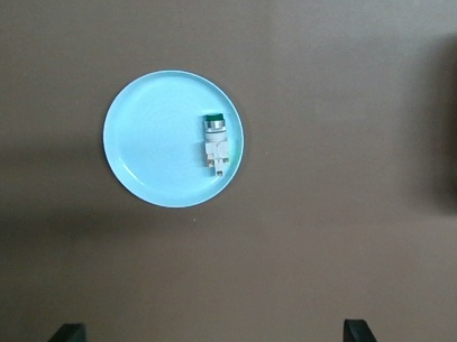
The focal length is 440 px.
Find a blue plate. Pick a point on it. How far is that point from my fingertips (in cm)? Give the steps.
Where the fingertips would meet: pixel (217, 331), depth ≈ 16.4 cm
Blue plate: pixel (155, 117), depth ≈ 58.0 cm
Forward = object depth − fingertip depth = 58.0 − 16.4 = 41.6 cm
Right of the fingertips ≈ -10.9 cm
Down from the fingertips ≈ -12.9 cm
Distance = √(forward² + right² + down²) = √(41.6² + (-10.9)² + (-12.9)²) = 44.9 cm
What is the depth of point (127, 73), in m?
0.568
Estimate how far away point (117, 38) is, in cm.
55.7
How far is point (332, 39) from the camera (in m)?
0.566
